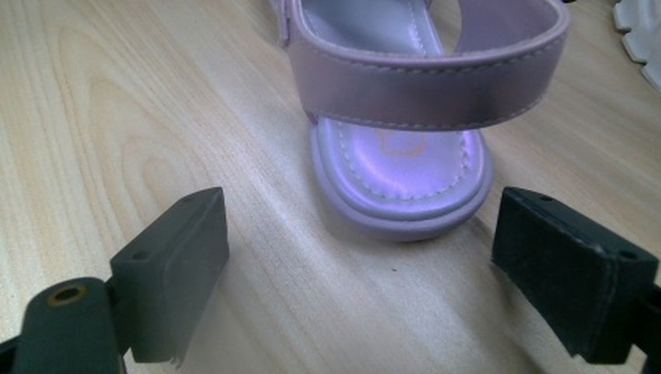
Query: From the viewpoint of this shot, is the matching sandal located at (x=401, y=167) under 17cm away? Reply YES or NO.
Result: YES
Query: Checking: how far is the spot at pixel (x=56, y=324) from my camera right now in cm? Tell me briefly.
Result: Close to 5.0cm.
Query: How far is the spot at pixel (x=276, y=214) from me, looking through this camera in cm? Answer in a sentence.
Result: Its depth is about 10.9cm.
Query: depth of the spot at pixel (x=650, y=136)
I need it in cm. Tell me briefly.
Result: 12.1cm, roughly.
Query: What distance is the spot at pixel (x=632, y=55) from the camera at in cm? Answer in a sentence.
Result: I'd estimate 13.9cm.
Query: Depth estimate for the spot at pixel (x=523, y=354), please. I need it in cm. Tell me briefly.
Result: Maybe 8.8cm.
